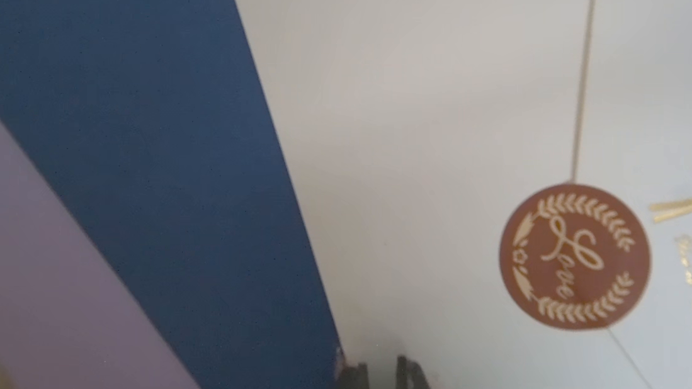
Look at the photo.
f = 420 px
Keeping the navy envelope where it is, which way must the round brown seal be moved to reach it, right or left? -> left
Is the round brown seal over 0.7 inches wide? (Y/N) -> Y
To be placed on the navy envelope, does the round brown seal have to go down or up in the frame? -> up
